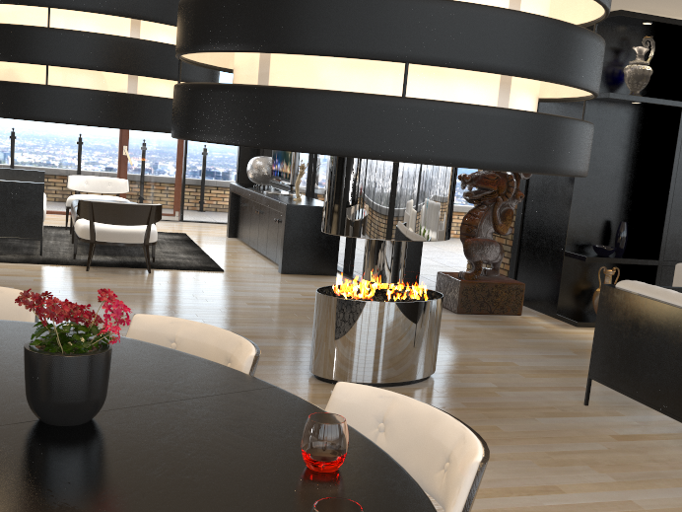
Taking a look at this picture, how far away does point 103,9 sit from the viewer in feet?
5.08

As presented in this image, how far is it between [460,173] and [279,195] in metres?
2.60

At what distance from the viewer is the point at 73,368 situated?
184 centimetres

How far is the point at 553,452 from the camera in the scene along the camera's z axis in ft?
14.2

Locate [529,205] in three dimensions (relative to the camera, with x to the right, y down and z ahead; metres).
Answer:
(1.86, -0.49, 8.58)

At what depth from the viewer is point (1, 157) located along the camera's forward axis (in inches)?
559

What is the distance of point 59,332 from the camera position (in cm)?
192

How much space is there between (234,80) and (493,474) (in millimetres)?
3209

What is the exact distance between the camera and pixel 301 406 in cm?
217

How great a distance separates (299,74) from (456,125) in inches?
7.8

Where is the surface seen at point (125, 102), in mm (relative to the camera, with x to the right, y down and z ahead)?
(-388, -277, 1590)

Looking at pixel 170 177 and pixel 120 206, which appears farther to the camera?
pixel 170 177

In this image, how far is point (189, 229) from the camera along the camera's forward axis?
12.5m

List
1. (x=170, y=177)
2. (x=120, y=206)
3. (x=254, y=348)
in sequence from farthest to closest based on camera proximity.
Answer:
1. (x=170, y=177)
2. (x=120, y=206)
3. (x=254, y=348)

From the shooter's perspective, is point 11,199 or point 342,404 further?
point 11,199

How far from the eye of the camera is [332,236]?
9.32m

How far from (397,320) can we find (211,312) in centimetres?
226

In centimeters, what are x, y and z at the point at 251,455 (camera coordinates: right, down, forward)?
(-19, 42, 181)

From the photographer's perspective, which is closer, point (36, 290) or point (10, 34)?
point (10, 34)

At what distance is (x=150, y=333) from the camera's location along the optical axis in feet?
9.48

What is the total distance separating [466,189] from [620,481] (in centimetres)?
483

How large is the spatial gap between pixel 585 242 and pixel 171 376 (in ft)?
20.7

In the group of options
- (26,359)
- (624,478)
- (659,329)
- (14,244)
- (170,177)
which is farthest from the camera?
(170,177)
